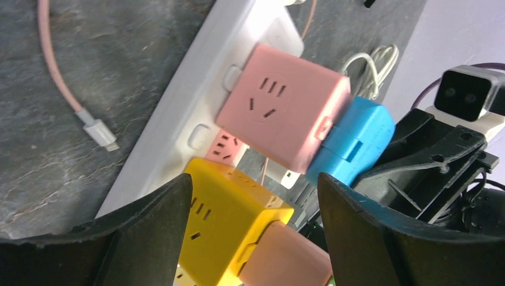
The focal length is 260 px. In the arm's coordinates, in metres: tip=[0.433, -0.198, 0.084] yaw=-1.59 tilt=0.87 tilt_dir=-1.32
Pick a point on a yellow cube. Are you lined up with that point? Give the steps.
Yellow cube: pixel (236, 208)
Going straight down, the gripper lands at: (205, 146)
Error right in the picture ~ -0.018 m (measured parallel to the ground, though from here the point appears right of the landing spot)
Error up in the picture ~ -0.009 m
Picture right, in the arm's axes = (cos(yaw), sin(yaw)) = (cos(-1.59), sin(-1.59)) = (-0.019, -1.000)
Picture up, in the arm's axes = (-sin(yaw), cos(yaw)) = (1.000, -0.019)
Move = error right * picture right + error up * picture up = -0.018 * (-0.019, -1.000) + (-0.009) * (1.000, -0.019) = (-0.009, 0.018) m
Goal = tip + move = (0.433, -0.198) + (-0.009, 0.018) = (0.424, -0.180) m
Distance to move = sqrt((-0.009)**2 + 0.018**2) = 0.02012 m
Lined up (within 0.02 m)? 0.02012 >= 0.02, so no
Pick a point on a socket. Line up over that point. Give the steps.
Socket: pixel (244, 23)
Going straight down, the gripper lands at: (205, 146)
Error right in the picture ~ 0.040 m
Error up in the picture ~ 0.070 m
Picture right, in the arm's axes = (cos(yaw), sin(yaw)) = (cos(-1.59), sin(-1.59)) = (-0.019, -1.000)
Picture up, in the arm's axes = (-sin(yaw), cos(yaw)) = (1.000, -0.019)
Move = error right * picture right + error up * picture up = 0.040 * (-0.019, -1.000) + 0.070 * (1.000, -0.019) = (0.069, -0.041) m
Goal = tip + move = (0.433, -0.198) + (0.069, -0.041) = (0.502, -0.239) m
Distance to move = sqrt(0.069**2 + (-0.041)**2) = 0.080 m
Lined up before the move (within 0.02 m)? 0.080 >= 0.02, so no
